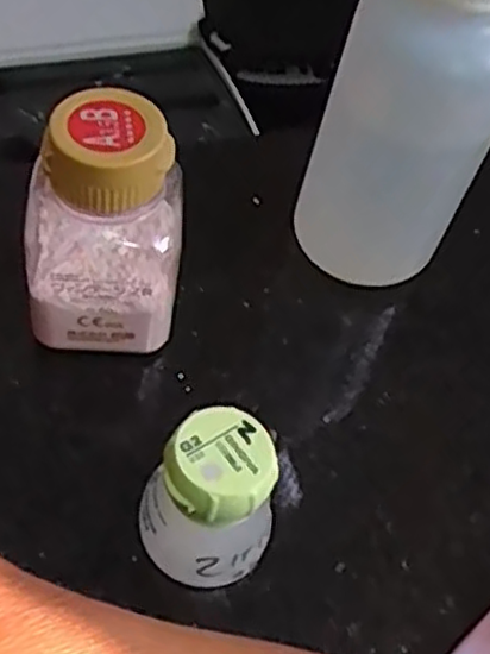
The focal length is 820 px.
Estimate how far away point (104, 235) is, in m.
0.207
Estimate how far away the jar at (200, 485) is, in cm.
19.6
